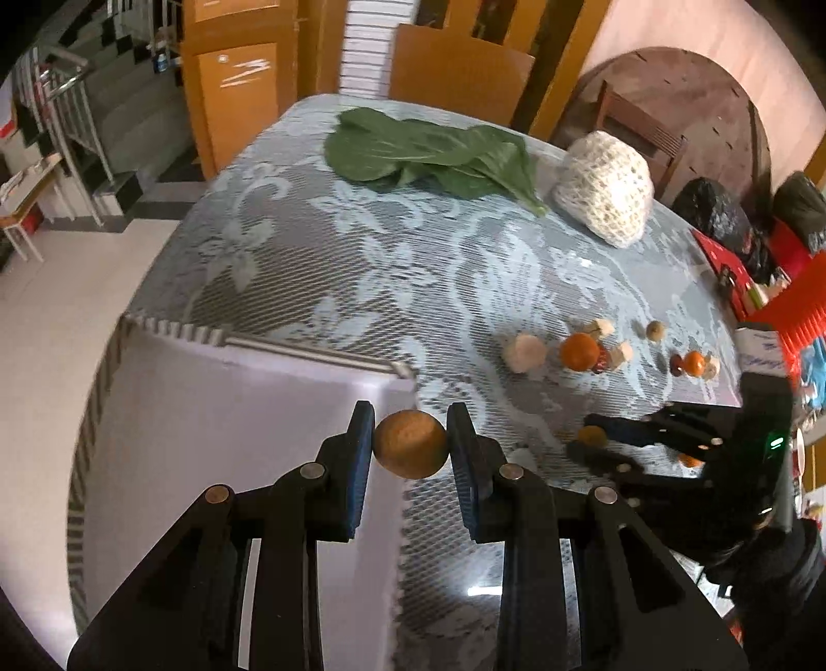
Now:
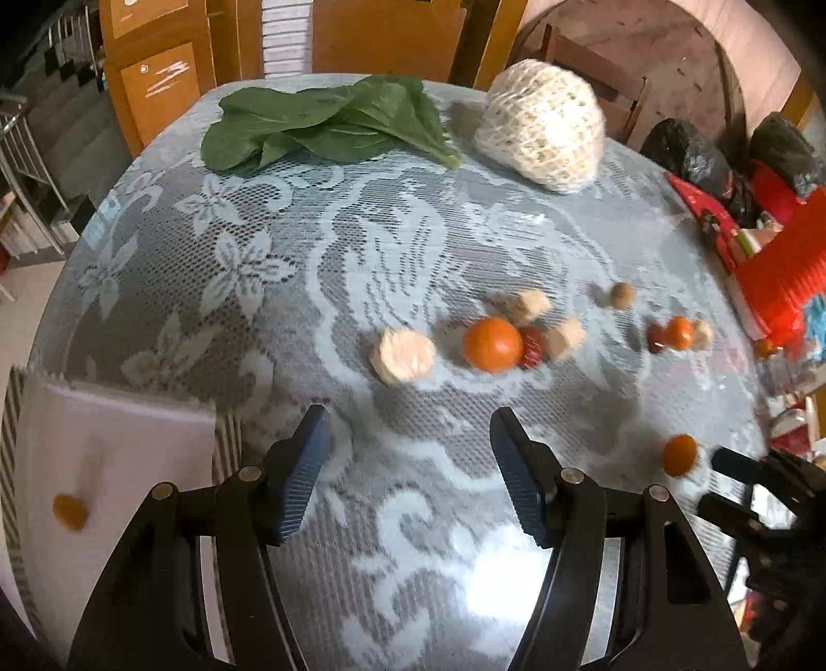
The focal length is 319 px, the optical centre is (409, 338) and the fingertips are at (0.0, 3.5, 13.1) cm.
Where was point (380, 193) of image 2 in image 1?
[491, 229]
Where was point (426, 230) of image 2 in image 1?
[527, 265]
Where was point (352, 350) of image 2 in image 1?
[485, 346]
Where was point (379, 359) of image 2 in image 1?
[507, 355]
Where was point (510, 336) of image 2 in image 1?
[593, 349]
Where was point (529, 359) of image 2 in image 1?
[600, 366]
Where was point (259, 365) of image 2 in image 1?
[416, 348]
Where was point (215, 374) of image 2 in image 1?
[376, 351]
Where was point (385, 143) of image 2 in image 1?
[491, 187]
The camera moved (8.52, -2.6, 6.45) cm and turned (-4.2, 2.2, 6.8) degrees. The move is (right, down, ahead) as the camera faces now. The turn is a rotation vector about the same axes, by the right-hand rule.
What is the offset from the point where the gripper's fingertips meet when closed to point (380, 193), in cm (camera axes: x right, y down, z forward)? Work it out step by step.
Same point in image 1: (491, 229)
Lens distortion: too large to triangulate
Estimated depth ≈ 25.2 cm
Right of the camera ≈ -2.5 cm
Down from the camera ≈ -12.5 cm
From the fingertips = (right, down, depth) - fingertips = (-2.5, -12.5, 25.2) - (0.0, 3.5, 13.1) = (-2.5, -16.0, 12.1) cm
Between the fingers? no
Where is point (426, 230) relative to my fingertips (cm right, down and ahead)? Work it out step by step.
Same point in image 1: (527, 265)
Lens distortion: too large to triangulate
Estimated depth ≈ 24.0 cm
Right of the camera ≈ 1.4 cm
Down from the camera ≈ -8.5 cm
From the fingertips = (right, down, depth) - fingertips = (1.4, -8.5, 24.0) - (0.0, 3.5, 13.1) = (1.4, -12.0, 10.9) cm
Between the fingers? no
